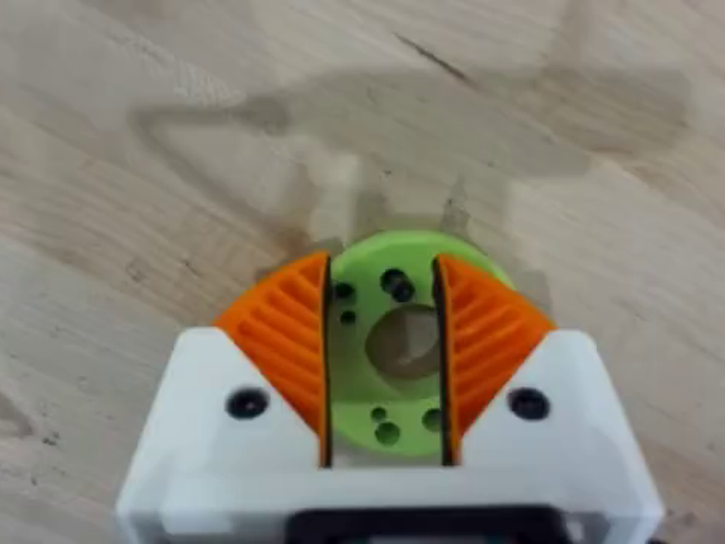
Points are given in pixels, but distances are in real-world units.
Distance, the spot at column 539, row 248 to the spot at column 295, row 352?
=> about 11.3 centimeters
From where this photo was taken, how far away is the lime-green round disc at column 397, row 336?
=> about 23.0 centimeters
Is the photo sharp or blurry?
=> The photo is somewhat blurry, with soft edges throughout.
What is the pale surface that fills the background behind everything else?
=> A wooden surface, likely a tabletop
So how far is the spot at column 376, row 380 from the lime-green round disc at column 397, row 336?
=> about 2.3 centimeters
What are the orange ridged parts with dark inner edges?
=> The gripper's fingers
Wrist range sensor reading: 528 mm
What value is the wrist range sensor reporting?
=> The wrist range sensor is reporting 528 mm.
